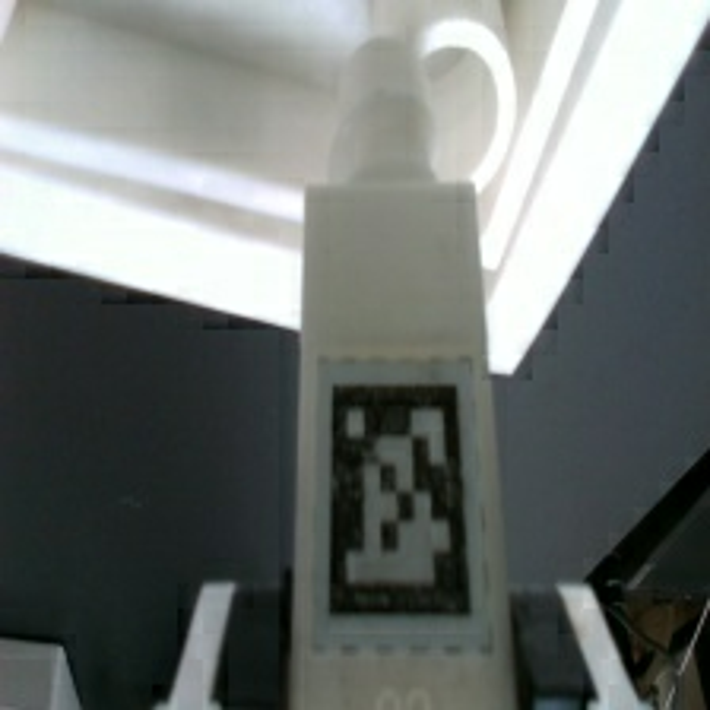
Can you tell how far pixel (562, 556) is from the camera?
A: 148 mm
B: 670 mm
C: 315 mm
C
Who's farther from the camera here, pixel (372, 562) or pixel (251, 375)?
A: pixel (251, 375)
B: pixel (372, 562)
A
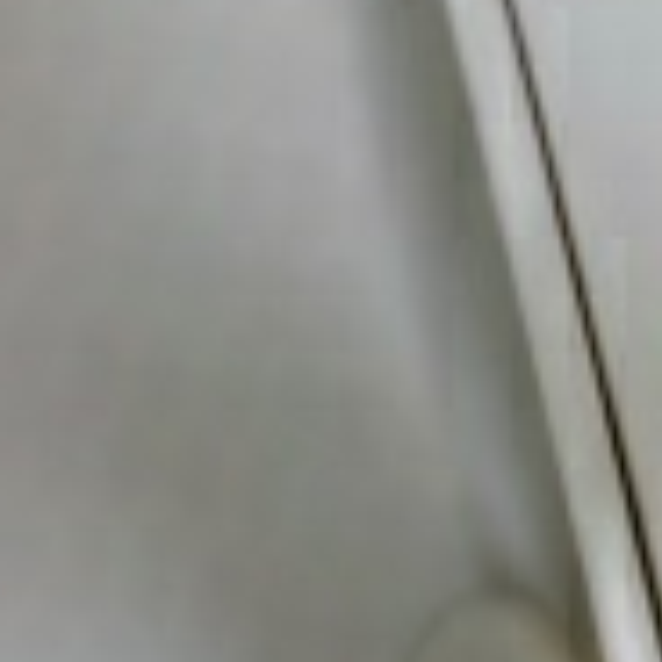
Can you tell how far pixel (600, 442) is from the camera?
A: 56 mm
B: 36 mm
C: 86 mm
D: 133 mm
D
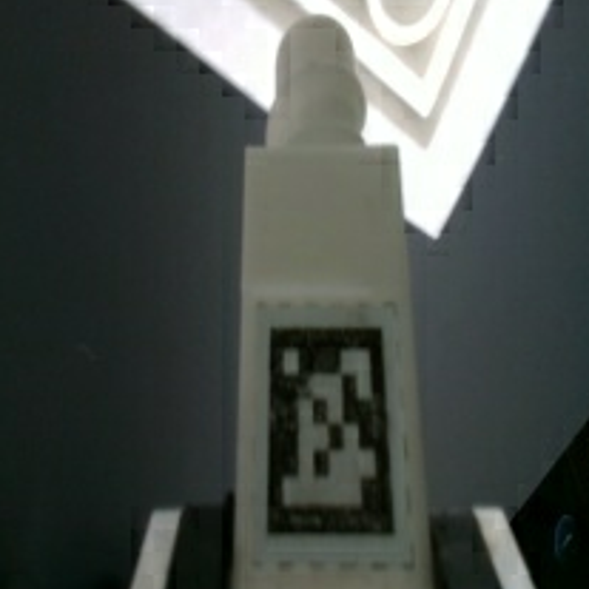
Can you tell how far pixel (135, 120) is from the camera?
A: 143 mm
B: 219 mm
B
